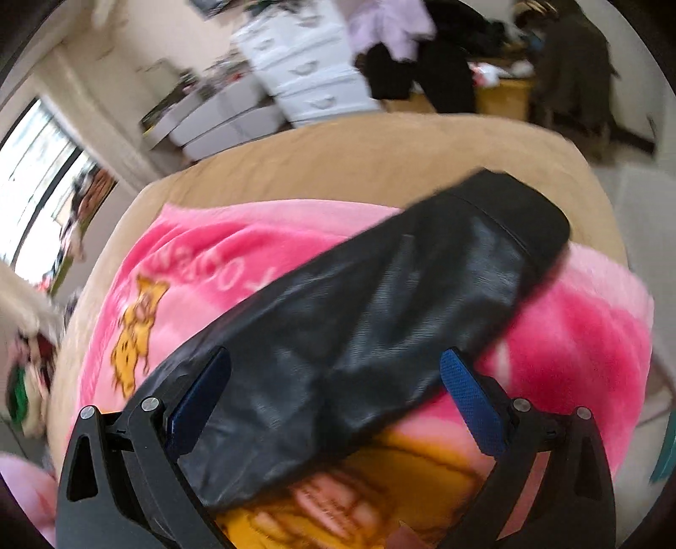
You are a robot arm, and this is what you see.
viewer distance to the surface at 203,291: 26.7 centimeters
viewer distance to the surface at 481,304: 11.2 centimeters
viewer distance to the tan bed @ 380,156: 26.6 centimeters
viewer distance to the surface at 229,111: 116.4 centimeters
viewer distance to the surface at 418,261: 13.5 centimeters
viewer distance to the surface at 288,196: 29.4 centimeters
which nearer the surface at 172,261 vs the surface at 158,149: The surface at 172,261
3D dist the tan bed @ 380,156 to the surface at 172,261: 31.4 centimeters
